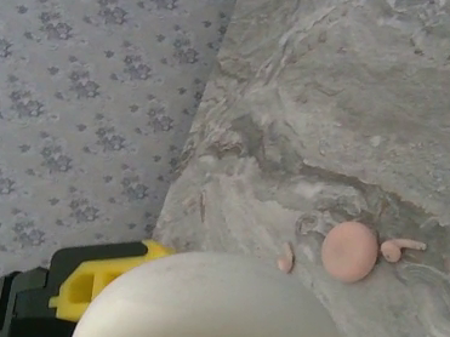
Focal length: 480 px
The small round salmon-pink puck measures 0.047 metres across.
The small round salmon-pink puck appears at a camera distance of 0.376 metres.
